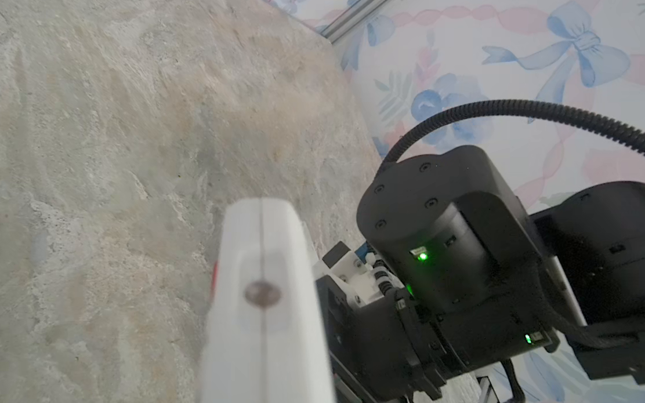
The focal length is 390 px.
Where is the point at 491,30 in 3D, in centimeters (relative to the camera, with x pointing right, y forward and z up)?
(30.5, 77.0, 30.0)

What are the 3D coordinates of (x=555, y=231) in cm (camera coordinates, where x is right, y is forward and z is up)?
(12.9, 24.9, -1.5)

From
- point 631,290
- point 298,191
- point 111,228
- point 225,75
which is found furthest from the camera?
point 298,191

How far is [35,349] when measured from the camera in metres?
0.20

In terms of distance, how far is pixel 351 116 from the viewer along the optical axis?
77.4cm

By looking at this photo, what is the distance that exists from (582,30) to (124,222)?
30.29 inches

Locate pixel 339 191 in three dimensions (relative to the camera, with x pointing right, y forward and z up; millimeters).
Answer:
(20, 598, 15)

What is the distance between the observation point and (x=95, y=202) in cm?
25.7

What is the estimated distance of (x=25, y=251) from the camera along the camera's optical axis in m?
0.21

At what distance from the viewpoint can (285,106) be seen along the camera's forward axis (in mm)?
558

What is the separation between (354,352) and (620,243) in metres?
0.15

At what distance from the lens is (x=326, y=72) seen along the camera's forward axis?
0.76m

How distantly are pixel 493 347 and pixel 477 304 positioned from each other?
0.03m

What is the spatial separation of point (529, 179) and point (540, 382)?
33.4 cm

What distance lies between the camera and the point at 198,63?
1.377 feet

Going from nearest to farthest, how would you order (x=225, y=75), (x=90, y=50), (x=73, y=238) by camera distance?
1. (x=73, y=238)
2. (x=90, y=50)
3. (x=225, y=75)

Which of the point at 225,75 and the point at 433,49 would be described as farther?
the point at 433,49

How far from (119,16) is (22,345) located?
11.34 inches

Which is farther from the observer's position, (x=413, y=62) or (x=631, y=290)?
(x=413, y=62)

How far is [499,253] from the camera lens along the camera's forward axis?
20.7cm

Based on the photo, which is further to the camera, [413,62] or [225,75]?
[413,62]

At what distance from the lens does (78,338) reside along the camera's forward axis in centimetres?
21.7

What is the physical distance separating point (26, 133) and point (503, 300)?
30.4cm
